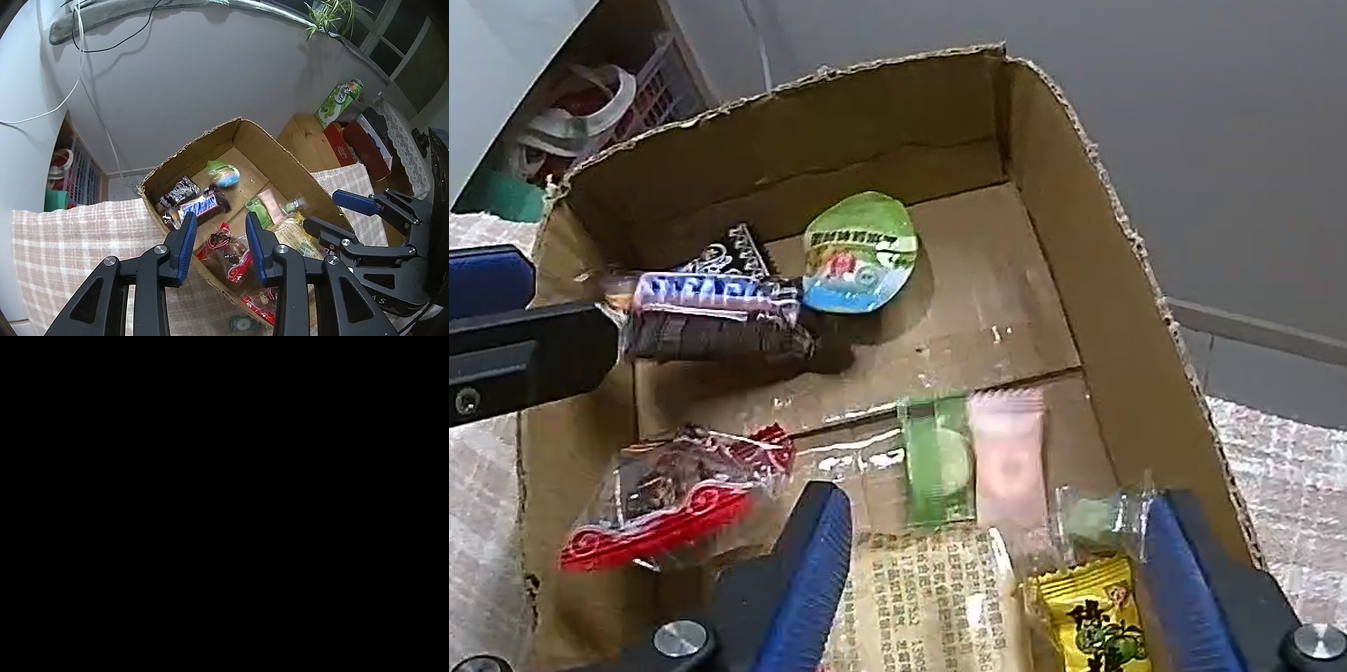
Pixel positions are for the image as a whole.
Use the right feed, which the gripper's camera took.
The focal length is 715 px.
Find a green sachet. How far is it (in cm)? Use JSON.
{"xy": [937, 461], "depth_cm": 21.2}
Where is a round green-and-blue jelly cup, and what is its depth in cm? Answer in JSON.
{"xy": [861, 253], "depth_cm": 22.5}
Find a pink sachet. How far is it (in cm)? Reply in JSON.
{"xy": [1012, 454], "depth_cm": 21.2}
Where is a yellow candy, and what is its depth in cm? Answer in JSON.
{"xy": [1098, 644], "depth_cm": 17.6}
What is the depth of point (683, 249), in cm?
24.5
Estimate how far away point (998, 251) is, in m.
0.245
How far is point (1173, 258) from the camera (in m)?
0.854
